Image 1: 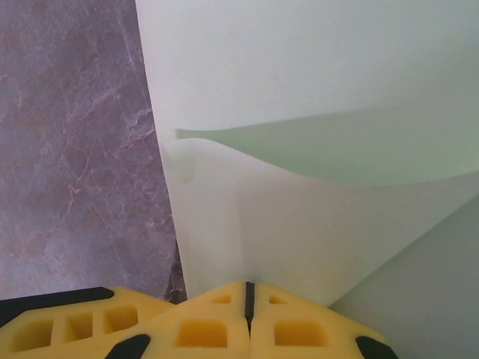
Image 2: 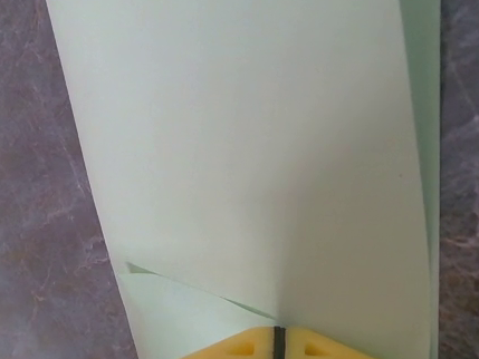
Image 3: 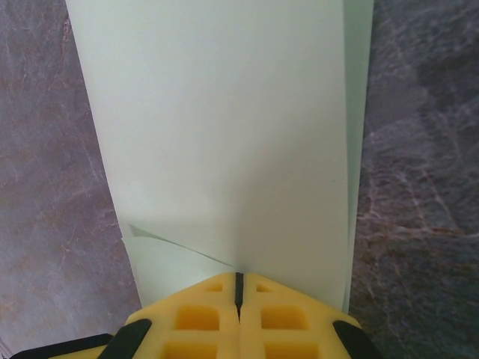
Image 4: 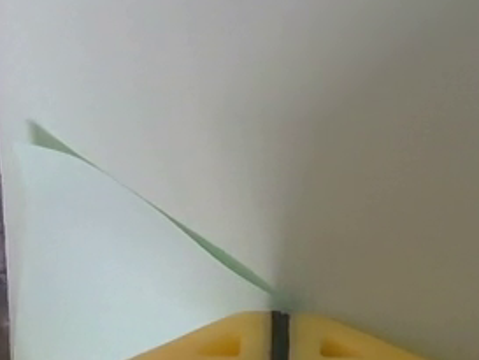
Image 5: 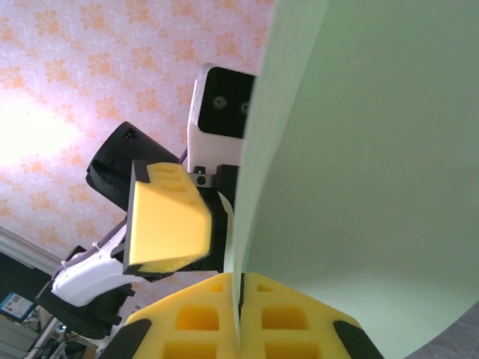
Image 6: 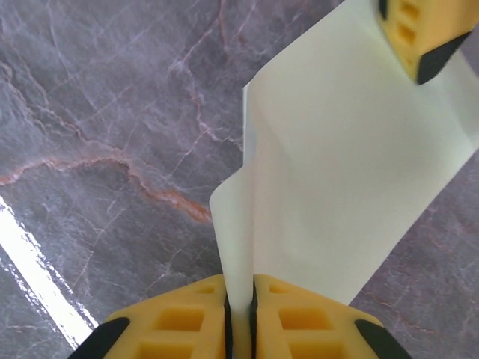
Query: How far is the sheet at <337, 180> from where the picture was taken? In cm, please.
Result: 12.9 cm.
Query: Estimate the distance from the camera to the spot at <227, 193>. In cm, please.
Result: 11.6 cm.
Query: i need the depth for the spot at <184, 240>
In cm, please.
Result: 11.3 cm.
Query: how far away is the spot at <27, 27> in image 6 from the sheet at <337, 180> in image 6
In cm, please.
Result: 13.0 cm.
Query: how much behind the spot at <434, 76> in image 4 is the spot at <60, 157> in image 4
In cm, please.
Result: 5.1 cm.
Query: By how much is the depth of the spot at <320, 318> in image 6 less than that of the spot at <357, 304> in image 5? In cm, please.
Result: 9.9 cm.
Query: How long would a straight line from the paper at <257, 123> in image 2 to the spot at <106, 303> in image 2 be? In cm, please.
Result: 10.0 cm.
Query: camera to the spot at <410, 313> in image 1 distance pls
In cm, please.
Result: 6.6 cm.
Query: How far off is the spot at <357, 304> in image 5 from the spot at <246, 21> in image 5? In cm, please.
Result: 65.6 cm.
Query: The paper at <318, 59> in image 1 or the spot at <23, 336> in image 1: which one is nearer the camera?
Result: The paper at <318, 59> in image 1.
